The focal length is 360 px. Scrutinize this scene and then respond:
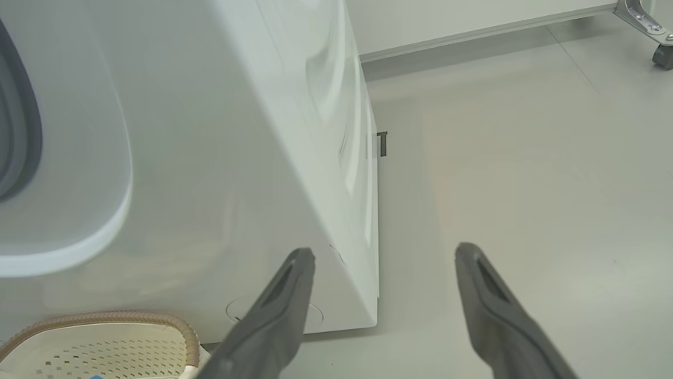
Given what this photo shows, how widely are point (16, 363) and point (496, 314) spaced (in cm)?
55.0

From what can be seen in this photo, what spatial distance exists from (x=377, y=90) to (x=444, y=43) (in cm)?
17.9

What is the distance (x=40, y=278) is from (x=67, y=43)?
10.45 inches

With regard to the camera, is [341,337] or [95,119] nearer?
[95,119]

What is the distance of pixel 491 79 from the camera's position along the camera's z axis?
0.75 m

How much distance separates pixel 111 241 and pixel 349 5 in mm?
625

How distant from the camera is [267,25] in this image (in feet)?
0.76

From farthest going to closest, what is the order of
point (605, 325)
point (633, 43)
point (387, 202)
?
point (633, 43) → point (387, 202) → point (605, 325)

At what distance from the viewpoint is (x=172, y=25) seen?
18.0cm

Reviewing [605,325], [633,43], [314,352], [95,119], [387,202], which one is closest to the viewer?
[95,119]

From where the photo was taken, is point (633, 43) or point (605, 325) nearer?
point (605, 325)

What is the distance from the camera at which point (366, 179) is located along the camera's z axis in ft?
1.61

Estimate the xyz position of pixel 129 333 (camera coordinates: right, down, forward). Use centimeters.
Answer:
(-22.7, 15.9, 41.4)

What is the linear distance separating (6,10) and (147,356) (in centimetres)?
38.3

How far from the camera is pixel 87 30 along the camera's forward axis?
0.19 meters

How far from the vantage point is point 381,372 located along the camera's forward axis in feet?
1.32

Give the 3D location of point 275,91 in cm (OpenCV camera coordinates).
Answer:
(-3.6, -5.9, 22.7)

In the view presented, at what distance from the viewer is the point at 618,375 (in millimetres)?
320

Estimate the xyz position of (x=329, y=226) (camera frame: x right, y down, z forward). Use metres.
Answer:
(-0.005, 0.030, 0.291)

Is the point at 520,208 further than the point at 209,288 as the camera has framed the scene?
Yes

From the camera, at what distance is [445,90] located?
76.6 centimetres

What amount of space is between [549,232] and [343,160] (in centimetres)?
31.1

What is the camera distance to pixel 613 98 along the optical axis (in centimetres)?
59.9
